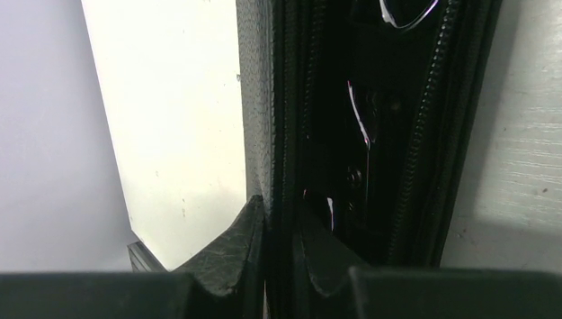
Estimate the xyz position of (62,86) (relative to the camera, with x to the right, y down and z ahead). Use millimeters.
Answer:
(-379, -126, 678)

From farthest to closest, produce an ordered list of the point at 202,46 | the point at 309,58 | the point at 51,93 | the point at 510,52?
1. the point at 51,93
2. the point at 202,46
3. the point at 309,58
4. the point at 510,52

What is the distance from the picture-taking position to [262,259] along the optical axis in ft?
0.343

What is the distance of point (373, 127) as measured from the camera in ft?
0.427

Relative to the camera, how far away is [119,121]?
58.5 cm

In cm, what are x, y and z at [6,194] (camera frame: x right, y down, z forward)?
(-45.7, 5.8, 65.1)

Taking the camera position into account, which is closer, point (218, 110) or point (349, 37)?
point (349, 37)

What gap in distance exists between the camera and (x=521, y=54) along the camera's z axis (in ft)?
0.301

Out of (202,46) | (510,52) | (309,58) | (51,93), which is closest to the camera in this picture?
(510,52)

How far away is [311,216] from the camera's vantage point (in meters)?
0.118

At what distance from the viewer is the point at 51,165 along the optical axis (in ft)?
2.235

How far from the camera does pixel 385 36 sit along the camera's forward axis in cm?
11.8

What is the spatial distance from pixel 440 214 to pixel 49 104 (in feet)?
2.358

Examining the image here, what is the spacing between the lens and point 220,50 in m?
0.232

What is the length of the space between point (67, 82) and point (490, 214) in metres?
0.733

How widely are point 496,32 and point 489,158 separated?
3.2 centimetres

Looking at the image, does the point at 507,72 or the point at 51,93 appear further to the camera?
the point at 51,93

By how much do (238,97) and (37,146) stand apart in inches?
23.25

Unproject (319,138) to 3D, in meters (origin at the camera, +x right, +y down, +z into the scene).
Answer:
(0.014, -0.008, 0.144)

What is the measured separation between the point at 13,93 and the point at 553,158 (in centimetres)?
75.7

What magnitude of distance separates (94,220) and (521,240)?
0.752 m

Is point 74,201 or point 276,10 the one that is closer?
point 276,10

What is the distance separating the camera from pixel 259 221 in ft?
0.376
